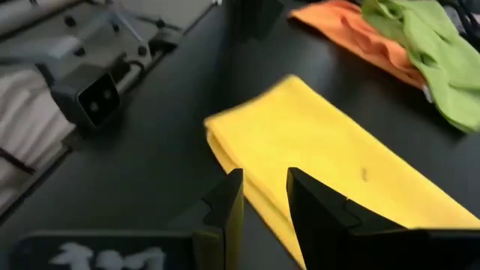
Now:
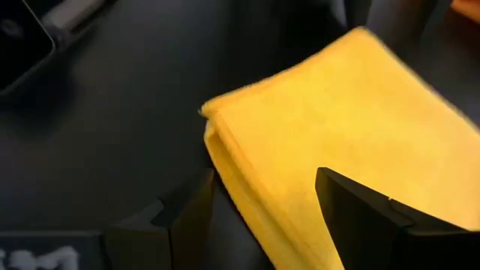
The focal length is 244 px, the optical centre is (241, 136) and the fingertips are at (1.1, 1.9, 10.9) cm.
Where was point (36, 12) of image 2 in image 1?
[112, 85]
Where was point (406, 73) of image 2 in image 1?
[319, 101]
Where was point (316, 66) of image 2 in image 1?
[267, 97]
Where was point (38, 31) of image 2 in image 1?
[116, 94]
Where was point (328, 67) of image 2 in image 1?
[276, 98]
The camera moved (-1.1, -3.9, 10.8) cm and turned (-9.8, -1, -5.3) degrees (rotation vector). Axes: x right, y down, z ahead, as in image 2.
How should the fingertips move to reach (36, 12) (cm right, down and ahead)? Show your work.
In image 1: (112, 85)
Lens distortion: small
With the camera's turn undone = (112, 85) rotated by (9.8, 1, 5.3) degrees = (118, 28)
Disparity in x = 118 − 36 = 82 px
Pixels from centre = 118 − 241 = -123 px
Depth = (focal length × move right − pixels from centre × move ahead) ÷ disparity = (244 × (-1.1) − (-123) × 10.8) ÷ 82 = (-268.4 − (-1328.4)) ÷ 82 = 1060 ÷ 82 = 12.9 cm
Right of the camera ≈ -11.0 cm
Down from the camera ≈ -6.6 cm
From the fingertips = (right, down, depth) − fingertips = (-11.0, -6.6, 12.9) − (1.1, 1.9, 10.9) = (-12.1, -8.5, 2.0) cm
Between the fingers? no
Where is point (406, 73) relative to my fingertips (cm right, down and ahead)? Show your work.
In image 1: (319, 101)
Lens distortion: small
With the camera's turn undone = (319, 101) rotated by (9.8, 1, 5.3) degrees = (332, 65)
Disparity in x = 332 − 406 = -74 px
Pixels from centre = 332 − 241 = 91 px
Depth = (focal length × move right − pixels from centre × move ahead) ÷ disparity = (244 × (-1.1) − 91 × 10.8) ÷ (-74) = (-268.4 − 982.8) ÷ (-74) = -1251.2 ÷ (-74) = 16.9 cm
Right of the camera ≈ 11.6 cm
Down from the camera ≈ -4.4 cm
From the fingertips = (right, down, depth) − fingertips = (11.6, -4.4, 16.9) − (1.1, 1.9, 10.9) = (10.5, -6.3, 6.0) cm
Between the fingers? no
